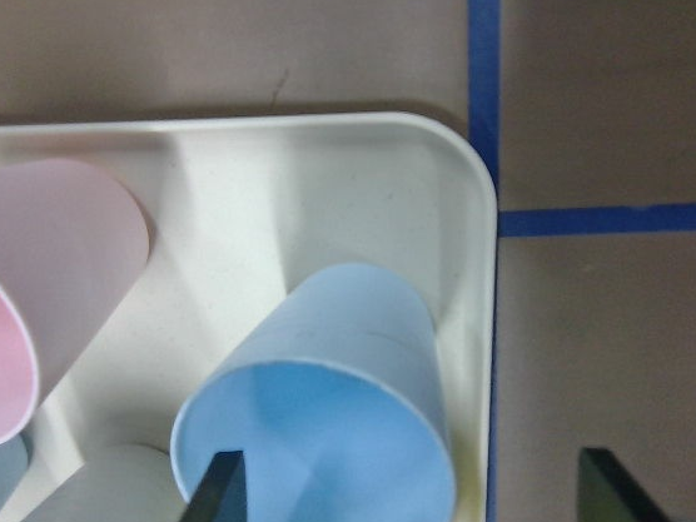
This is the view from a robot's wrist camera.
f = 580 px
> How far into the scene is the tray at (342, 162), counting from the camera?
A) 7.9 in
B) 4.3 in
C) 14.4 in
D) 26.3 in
A
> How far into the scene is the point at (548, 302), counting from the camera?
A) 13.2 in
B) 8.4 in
B
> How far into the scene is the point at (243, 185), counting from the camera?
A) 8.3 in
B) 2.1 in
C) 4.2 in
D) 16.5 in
A
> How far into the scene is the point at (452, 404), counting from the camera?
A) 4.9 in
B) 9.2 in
B
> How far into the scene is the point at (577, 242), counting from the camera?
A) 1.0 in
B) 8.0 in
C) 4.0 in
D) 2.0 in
B
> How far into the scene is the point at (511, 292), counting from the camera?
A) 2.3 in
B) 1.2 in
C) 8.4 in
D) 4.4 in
C
